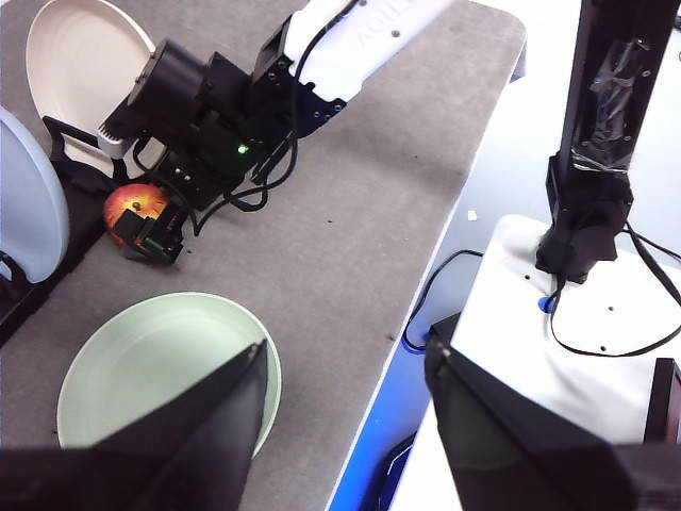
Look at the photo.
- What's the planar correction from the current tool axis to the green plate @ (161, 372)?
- Shift 187 millimetres left and 206 millimetres down.
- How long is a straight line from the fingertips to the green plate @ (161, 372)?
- That's about 415 millimetres.
